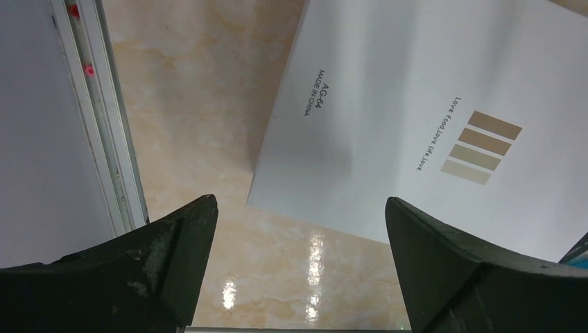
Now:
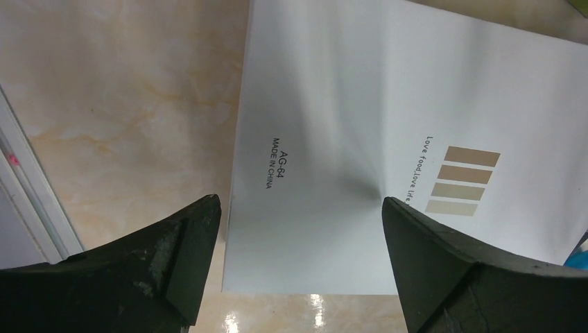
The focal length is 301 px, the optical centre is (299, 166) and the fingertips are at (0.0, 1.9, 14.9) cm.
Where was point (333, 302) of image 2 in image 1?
[337, 255]
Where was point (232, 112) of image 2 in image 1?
[284, 51]
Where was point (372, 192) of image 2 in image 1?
[394, 138]
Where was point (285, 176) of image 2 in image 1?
[322, 107]
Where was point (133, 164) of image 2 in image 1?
[190, 83]
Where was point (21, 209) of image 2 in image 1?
[84, 115]
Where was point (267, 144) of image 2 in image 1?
[313, 74]
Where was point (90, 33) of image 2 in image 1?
out of view
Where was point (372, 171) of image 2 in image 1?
[398, 118]
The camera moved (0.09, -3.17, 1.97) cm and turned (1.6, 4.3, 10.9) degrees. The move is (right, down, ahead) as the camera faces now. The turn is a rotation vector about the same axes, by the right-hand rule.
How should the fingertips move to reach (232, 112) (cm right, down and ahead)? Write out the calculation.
Match in image 1: (284, 51)
Lens distortion: small
Without the rotation = (284, 51) rotated by (-1.6, -4.3, -10.9) degrees = (241, 67)
Shift in y = 67 - 112 = -45 px
Pixels from centre = 67 - 166 = -99 px
Depth = (focal length * move down - pixels from centre * move ahead) / shift = (301 * (-3.17) - (-99) * 1.97) / (-45) = (-954.17 - (-195.03)) / (-45) = -759.14 / (-45) = 16.9 cm
Right of the camera = (x - centre x) * depth / focal length = (232 - 299) * 16.9 / 301 = -3.8 cm
Down from the camera = (y - centre y) * depth / focal length = (112 - 166) * 16.9 / 301 = -3.0 cm
Offset = (right, down, depth) - fingertips = (-3.8, -3.0, 16.9) - (0.0, 1.9, 14.9) = (-3.8, -4.9, 2.0) cm
Is that point where the fingertips would close? no
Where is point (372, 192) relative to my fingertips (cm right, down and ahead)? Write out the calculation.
Match in image 1: (394, 138)
Lens distortion: small
Without the rotation = (394, 138) rotated by (-1.6, -4.3, -10.9) degrees = (364, 132)
Shift in y = 132 - 192 = -60 px
Pixels from centre = 132 - 166 = -34 px
Depth = (focal length * move down - pixels from centre * move ahead) / shift = (301 * (-3.17) - (-34) * 1.97) / (-60) = (-954.17 - (-66.98)) / (-60) = -887.19 / (-60) = 14.8 cm
Right of the camera = (x - centre x) * depth / focal length = (372 - 299) * 14.8 / 301 = 3.6 cm
Down from the camera = (y - centre y) * depth / focal length = (192 - 166) * 14.8 / 301 = 1.3 cm
Offset = (right, down, depth) - fingertips = (3.6, 1.3, 14.8) - (0.0, 1.9, 14.9) = (3.6, -0.6, -0.1) cm
Is that point where the fingertips would close? maybe
